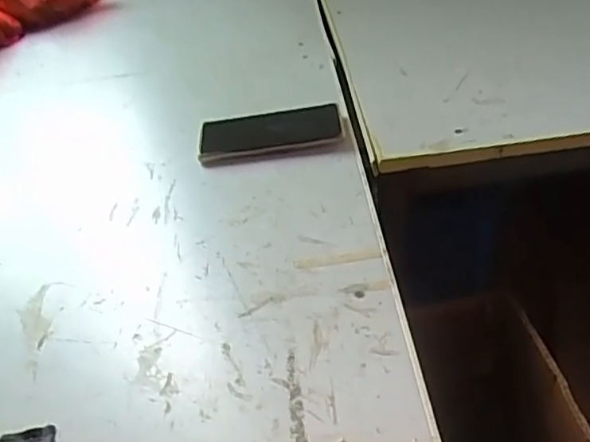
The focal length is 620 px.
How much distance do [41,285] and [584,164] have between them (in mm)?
564

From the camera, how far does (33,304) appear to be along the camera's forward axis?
1.749ft

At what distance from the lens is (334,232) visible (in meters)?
0.562

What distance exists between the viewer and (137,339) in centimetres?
49.2

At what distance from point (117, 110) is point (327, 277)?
0.414 metres

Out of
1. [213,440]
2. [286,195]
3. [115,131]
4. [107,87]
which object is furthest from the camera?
[107,87]

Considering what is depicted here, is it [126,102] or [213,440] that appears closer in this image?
[213,440]

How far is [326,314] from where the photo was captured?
0.489 meters

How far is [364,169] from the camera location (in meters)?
0.627

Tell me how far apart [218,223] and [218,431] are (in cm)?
22.3

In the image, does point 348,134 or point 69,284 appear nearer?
point 69,284

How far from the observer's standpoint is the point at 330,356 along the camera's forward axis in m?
0.457

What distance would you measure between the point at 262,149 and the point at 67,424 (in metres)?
0.339

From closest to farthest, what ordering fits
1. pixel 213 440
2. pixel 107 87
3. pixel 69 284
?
pixel 213 440 → pixel 69 284 → pixel 107 87

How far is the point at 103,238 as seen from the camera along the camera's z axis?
58.2 centimetres

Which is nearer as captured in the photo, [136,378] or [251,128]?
[136,378]

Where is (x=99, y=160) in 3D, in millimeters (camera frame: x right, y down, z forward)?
(-220, -68, 701)

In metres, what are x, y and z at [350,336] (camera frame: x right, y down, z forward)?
(0.042, 0.088, 0.472)

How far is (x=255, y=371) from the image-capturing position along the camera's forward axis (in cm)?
45.5

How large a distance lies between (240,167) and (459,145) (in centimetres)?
22.9

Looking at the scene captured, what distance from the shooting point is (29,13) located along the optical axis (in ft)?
3.316

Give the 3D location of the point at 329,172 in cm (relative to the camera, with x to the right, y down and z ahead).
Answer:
(3.5, -4.9, 63.3)

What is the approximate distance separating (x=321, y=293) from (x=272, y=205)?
133 millimetres
